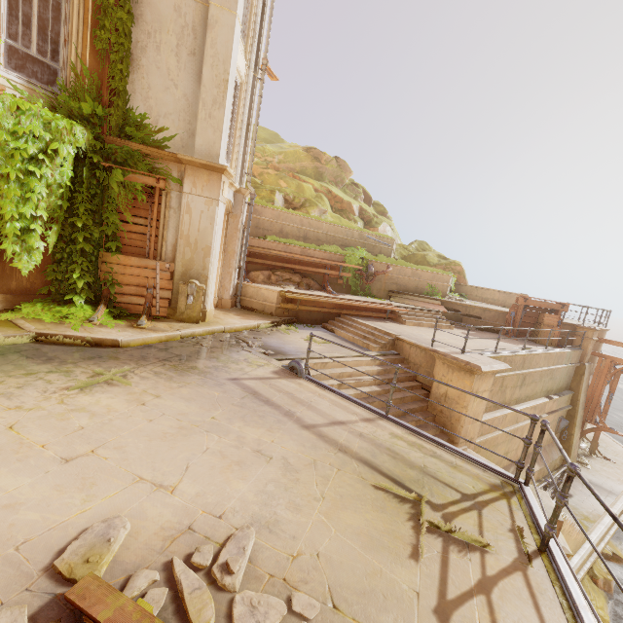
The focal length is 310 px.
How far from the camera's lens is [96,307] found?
8164mm

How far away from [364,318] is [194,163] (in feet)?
28.1

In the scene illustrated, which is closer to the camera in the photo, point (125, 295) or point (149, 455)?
point (149, 455)

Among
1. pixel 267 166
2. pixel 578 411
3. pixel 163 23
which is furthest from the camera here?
pixel 267 166

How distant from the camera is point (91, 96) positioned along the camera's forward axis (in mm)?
7551

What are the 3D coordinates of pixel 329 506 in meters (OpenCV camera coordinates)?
(0.19, 2.10, 3.35)

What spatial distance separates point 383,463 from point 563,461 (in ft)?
55.3

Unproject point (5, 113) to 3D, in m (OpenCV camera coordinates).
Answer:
(-6.10, -3.94, 6.20)

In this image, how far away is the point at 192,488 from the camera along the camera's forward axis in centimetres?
328

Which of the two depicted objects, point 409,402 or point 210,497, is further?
point 409,402

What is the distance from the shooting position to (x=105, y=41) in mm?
7453

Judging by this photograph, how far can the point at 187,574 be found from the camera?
2.38m

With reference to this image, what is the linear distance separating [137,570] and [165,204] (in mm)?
8673

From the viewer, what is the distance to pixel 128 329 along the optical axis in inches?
296

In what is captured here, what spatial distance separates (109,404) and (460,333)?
13647 mm

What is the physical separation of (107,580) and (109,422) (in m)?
2.23

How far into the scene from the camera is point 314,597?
7.94 ft

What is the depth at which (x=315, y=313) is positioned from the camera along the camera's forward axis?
13.0 m

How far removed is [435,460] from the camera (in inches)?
180

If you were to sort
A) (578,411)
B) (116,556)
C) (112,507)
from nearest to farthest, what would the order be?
1. (116,556)
2. (112,507)
3. (578,411)

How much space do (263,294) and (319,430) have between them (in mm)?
8141

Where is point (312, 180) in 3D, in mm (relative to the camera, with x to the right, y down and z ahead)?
(116, -10383, 24703)
